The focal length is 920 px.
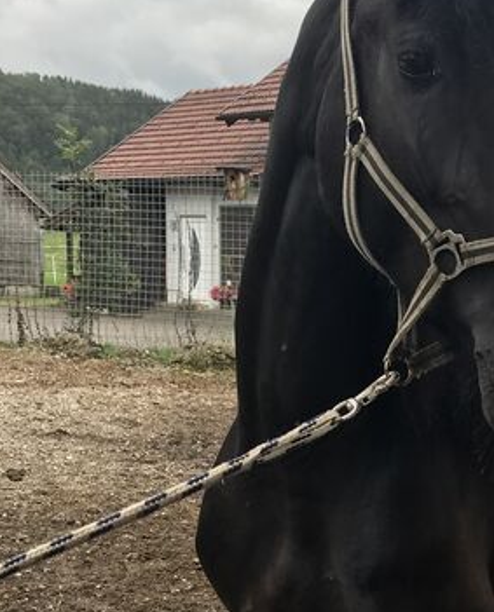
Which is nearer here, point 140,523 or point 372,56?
point 372,56

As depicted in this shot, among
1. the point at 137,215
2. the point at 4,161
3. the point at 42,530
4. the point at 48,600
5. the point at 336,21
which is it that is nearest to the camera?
the point at 336,21

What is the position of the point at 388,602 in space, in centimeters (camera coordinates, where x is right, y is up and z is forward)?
(24, -50, 156)

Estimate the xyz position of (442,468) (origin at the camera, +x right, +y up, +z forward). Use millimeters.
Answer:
(343, -285, 1601)

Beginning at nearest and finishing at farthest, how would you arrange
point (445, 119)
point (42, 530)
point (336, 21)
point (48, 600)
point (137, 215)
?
point (445, 119) < point (336, 21) < point (48, 600) < point (42, 530) < point (137, 215)

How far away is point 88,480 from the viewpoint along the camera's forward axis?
584 centimetres

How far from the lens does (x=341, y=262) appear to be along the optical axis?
164 cm

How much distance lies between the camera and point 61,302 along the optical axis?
456 inches

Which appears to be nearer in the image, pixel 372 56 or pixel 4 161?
pixel 372 56

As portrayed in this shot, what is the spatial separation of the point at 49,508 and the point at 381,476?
13.1ft

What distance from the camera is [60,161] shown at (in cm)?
1264

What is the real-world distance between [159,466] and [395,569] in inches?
187

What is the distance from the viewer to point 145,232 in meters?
11.6

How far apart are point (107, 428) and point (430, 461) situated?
5839 mm

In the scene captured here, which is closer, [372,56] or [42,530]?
[372,56]

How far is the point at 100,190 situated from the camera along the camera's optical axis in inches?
453

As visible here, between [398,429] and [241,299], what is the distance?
0.41 metres

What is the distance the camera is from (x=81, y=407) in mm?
7980

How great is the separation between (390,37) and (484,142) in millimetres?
238

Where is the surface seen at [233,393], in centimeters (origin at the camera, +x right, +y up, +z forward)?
(-13, -81, 863)

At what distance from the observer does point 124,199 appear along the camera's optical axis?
11.7 meters

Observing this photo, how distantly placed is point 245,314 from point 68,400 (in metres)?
6.66

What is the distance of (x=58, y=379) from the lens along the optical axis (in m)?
9.28
